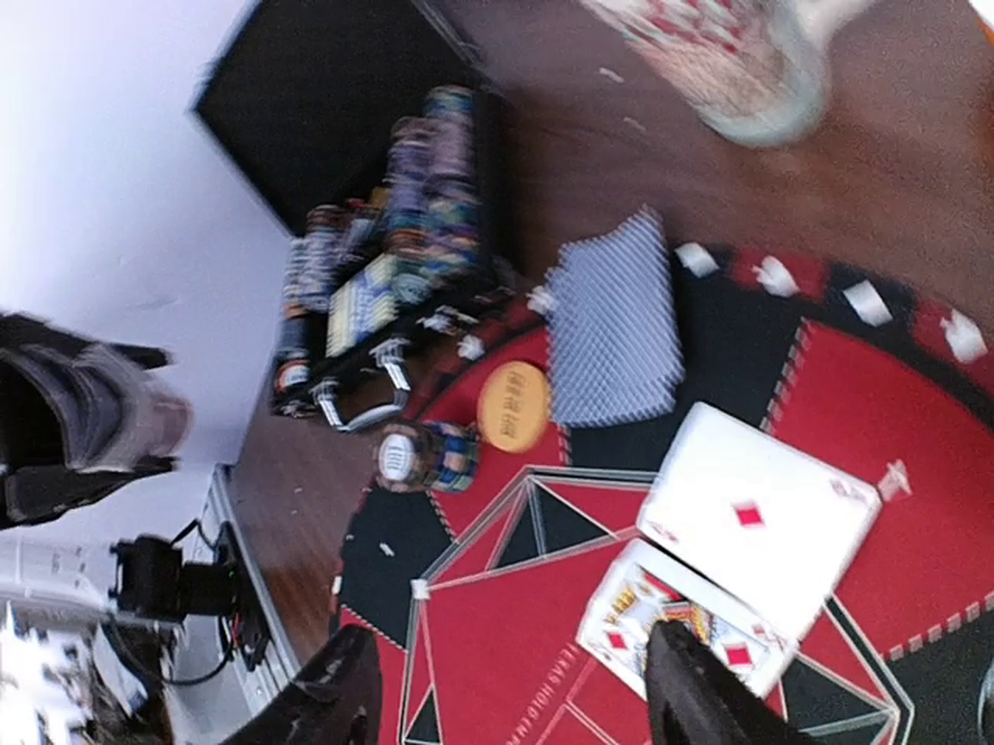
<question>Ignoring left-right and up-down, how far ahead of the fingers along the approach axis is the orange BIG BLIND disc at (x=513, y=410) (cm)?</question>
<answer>18.8 cm.</answer>
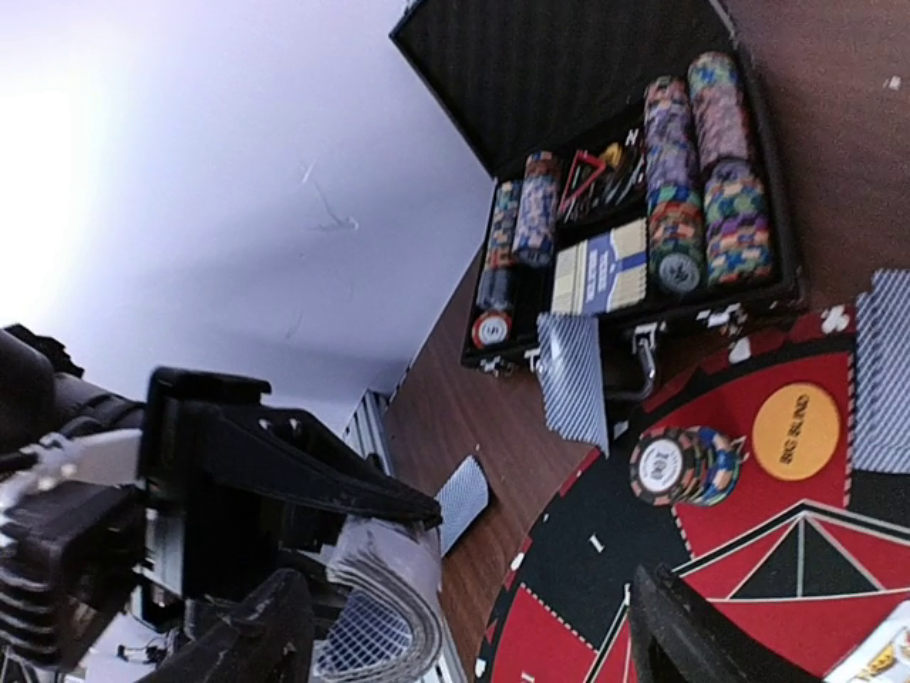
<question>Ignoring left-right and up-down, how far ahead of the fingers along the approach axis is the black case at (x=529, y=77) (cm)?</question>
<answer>40.9 cm.</answer>
